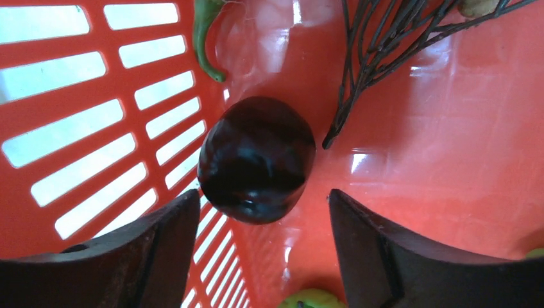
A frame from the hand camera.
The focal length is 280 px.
Input: When the dark maroon round fruit at (257, 153) and the dark branching sprig are slid together sideways, which edge of the dark branching sprig makes contact, left or right?
[A] right
[B] left
Output: B
Input: In a coordinate system for this image where y increases upward, would the dark branching sprig get a lower y value than the dark maroon round fruit at (257, 153)?
[A] yes
[B] no
Output: B
Input: To move the view from the dark branching sprig over to the dark maroon round fruit at (257, 153), should the camera pan left or right?
[A] right
[B] left
Output: B
Input: Suppose the gripper picks items starting from the bottom of the frame and working up. Which of the dark branching sprig or the dark maroon round fruit at (257, 153) does it pick second?
[A] the dark branching sprig
[B] the dark maroon round fruit
Output: A
